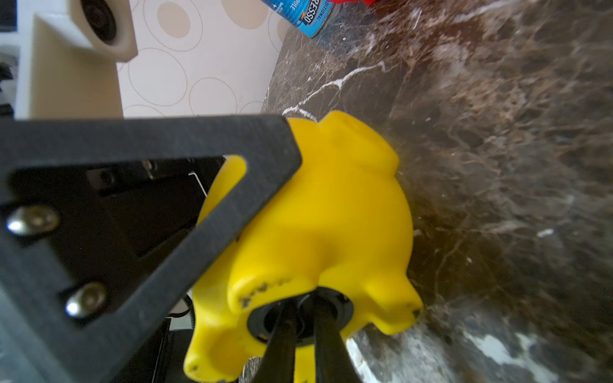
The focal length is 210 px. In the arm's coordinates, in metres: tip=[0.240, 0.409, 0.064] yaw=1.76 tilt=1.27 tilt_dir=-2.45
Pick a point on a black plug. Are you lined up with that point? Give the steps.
Black plug: at (262, 323)
Going straight down, the gripper lands at: (306, 312)
Gap right in the image ~ 0.002 m
Gap up in the image ~ -0.004 m
Image right, in the arm's axes = (cos(yaw), sin(yaw)) = (cos(1.76), sin(1.76)) = (-0.188, 0.982)
Image up, in the arm's axes = (-sin(yaw), cos(yaw)) = (-0.982, -0.188)
Move = gap right * image right + gap up * image up = 0.002 * (-0.188, 0.982) + (-0.004) * (-0.982, -0.188) = (0.004, 0.003) m
New position = tip + move = (0.240, 0.409) + (0.004, 0.003) = (0.244, 0.412) m
Length of the move = sqrt(0.004**2 + 0.003**2) = 0.005 m
Lined up (within 0.02 m)? 0.005 < 0.02, so yes
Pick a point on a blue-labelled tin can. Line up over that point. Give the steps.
Blue-labelled tin can: at (305, 17)
Going straight down, the gripper lands at: (306, 312)
Gap right in the image ~ -0.030 m
Gap up in the image ~ 0.335 m
Image right, in the arm's axes = (cos(yaw), sin(yaw)) = (cos(1.76), sin(1.76)) = (-0.188, 0.982)
Image up, in the arm's axes = (-sin(yaw), cos(yaw)) = (-0.982, -0.188)
Move = gap right * image right + gap up * image up = -0.030 * (-0.188, 0.982) + 0.335 * (-0.982, -0.188) = (-0.323, -0.092) m
New position = tip + move = (0.240, 0.409) + (-0.323, -0.092) = (-0.083, 0.317) m
Length of the move = sqrt((-0.323)**2 + (-0.092)**2) = 0.336 m
Lined up already (within 0.02 m)? 0.336 >= 0.02, so no
